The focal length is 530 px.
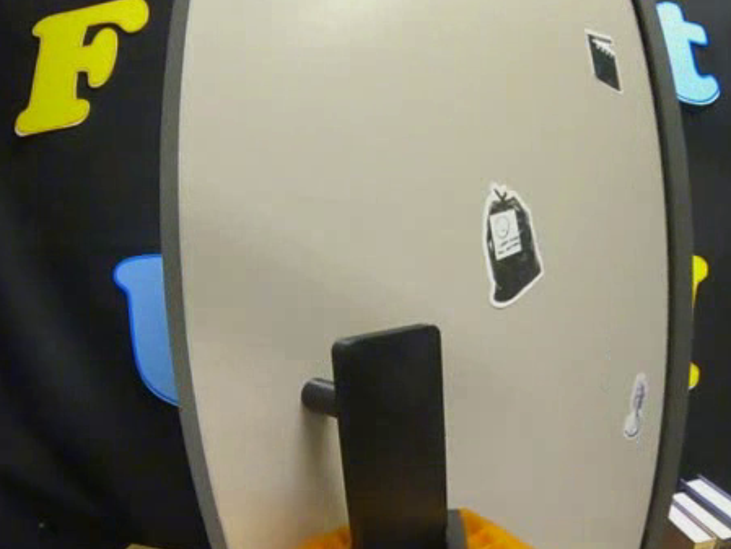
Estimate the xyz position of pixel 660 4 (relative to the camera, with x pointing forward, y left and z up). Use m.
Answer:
(0.844, -0.589, 0.653)

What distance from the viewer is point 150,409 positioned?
2.742 feet

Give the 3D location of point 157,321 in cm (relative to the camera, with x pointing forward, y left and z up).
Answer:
(83.6, 34.7, -8.7)

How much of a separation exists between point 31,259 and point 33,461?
1.413 feet

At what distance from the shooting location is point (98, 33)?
864 millimetres

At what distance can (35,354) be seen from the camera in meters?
0.823

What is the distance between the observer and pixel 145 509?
32.76 inches

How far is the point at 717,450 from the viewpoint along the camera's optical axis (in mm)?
861

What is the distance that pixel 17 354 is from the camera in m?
0.818

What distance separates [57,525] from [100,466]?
20.4 cm

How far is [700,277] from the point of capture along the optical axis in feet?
2.809

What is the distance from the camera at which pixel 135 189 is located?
85.6 cm

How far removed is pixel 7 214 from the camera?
0.849m

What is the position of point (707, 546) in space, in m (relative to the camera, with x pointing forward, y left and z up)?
(0.408, -0.356, -0.332)

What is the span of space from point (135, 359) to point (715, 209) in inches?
43.13

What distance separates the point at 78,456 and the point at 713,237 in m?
1.276

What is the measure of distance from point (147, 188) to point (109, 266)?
0.166m
